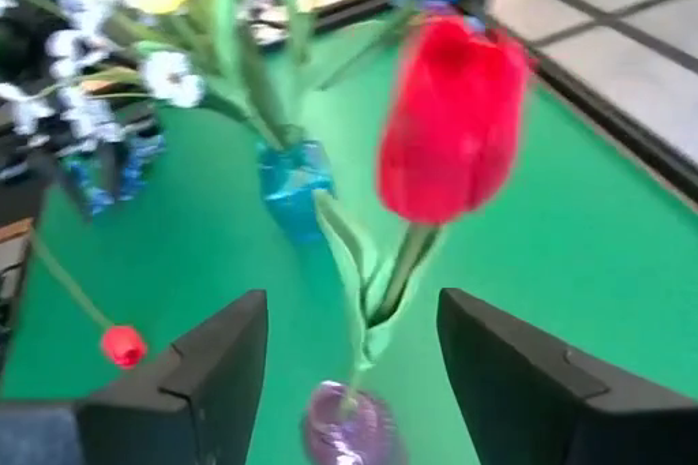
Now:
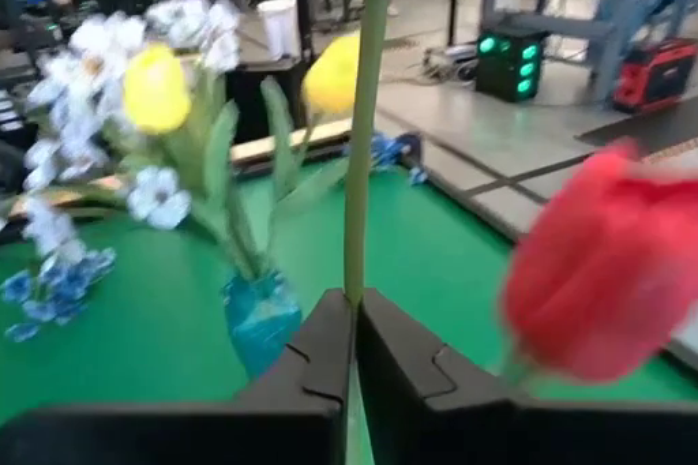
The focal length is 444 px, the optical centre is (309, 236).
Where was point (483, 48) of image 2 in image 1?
out of view
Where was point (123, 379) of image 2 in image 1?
[186, 244]
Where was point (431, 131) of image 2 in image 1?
out of view
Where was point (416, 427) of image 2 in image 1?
on the gripper
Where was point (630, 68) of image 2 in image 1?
out of view
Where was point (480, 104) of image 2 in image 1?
out of view
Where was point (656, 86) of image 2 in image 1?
out of view
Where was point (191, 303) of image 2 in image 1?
[241, 174]
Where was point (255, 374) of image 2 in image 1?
[296, 237]
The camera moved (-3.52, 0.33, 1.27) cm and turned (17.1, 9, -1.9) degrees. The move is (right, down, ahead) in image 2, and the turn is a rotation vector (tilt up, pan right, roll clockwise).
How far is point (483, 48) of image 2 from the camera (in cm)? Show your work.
Same point in image 1: out of view, so can't triangulate
Depth ≈ 348.9 cm
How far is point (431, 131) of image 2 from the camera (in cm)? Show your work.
Same point in image 1: out of view, so can't triangulate
Depth ≈ 307.8 cm
